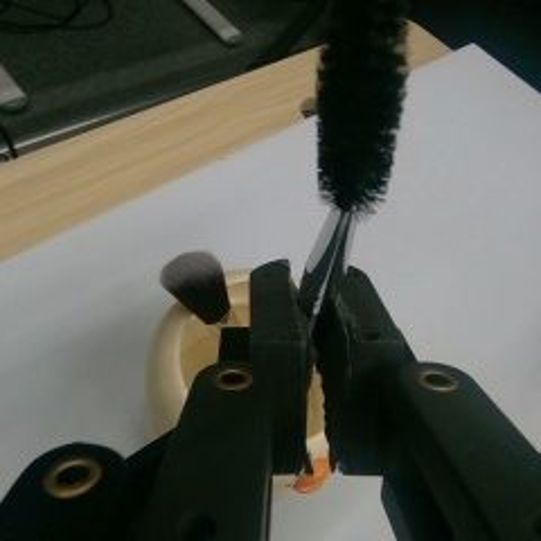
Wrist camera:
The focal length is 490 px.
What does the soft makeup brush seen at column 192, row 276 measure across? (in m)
~0.022m
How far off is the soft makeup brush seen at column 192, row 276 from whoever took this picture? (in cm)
~20.1cm
